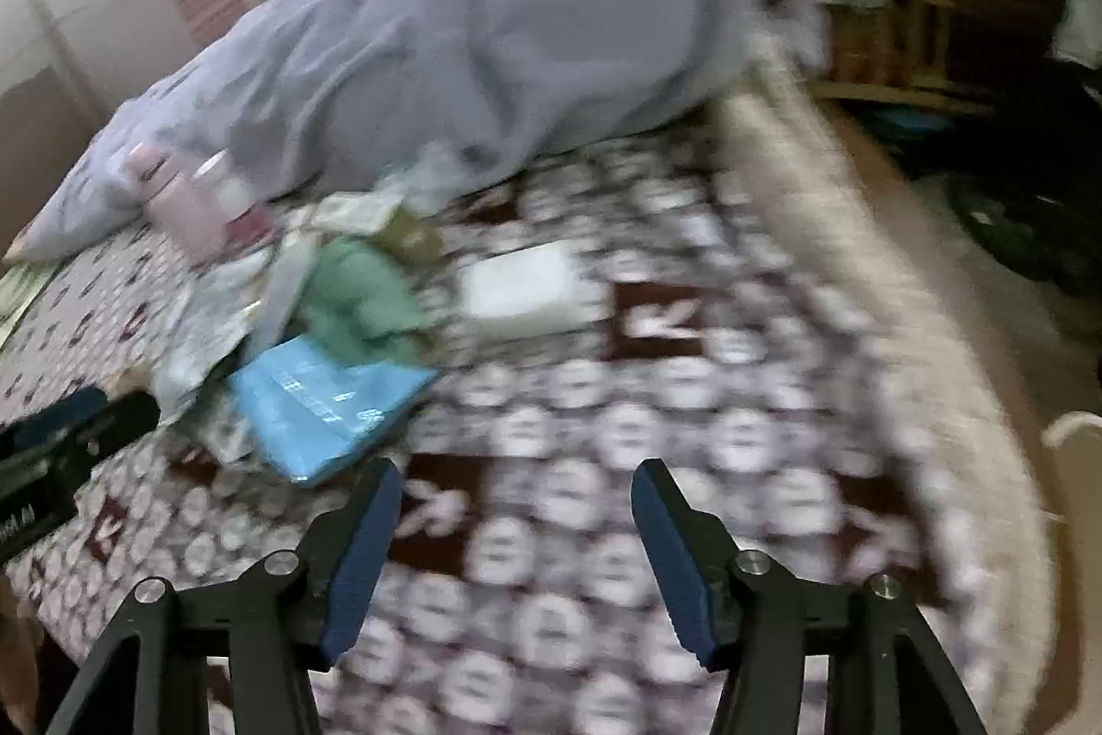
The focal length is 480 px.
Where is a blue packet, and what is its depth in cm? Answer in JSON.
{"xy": [313, 412], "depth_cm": 20.7}
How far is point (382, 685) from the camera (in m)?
0.147
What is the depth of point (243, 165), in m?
0.444
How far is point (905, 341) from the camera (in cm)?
13.9
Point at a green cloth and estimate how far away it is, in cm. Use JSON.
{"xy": [360, 311], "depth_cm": 26.1}
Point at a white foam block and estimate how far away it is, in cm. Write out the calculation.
Pixel: (524, 293)
Opposite edges: (461, 310), (581, 280)
Span in pixels = √((581 - 461)² + (310 - 280)²) = 124 px
Physical span ≈ 6.2 cm
Depth = focal length × physical span / span in pixels = 480 × 6.2 / 124 = 24.0 cm
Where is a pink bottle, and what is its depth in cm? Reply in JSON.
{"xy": [180, 209], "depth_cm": 41.8}
